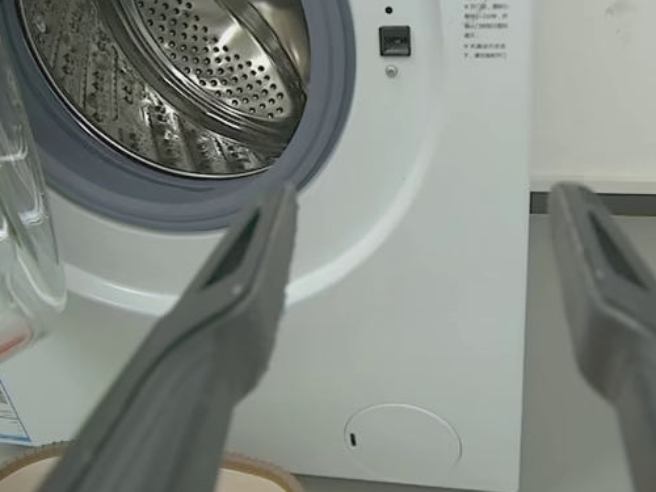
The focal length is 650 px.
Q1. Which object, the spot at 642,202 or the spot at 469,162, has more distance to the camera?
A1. the spot at 642,202

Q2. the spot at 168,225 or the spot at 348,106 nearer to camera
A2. the spot at 348,106

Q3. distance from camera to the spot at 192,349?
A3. 8 cm

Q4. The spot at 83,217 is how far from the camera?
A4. 62 cm

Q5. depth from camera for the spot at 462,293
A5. 54 cm

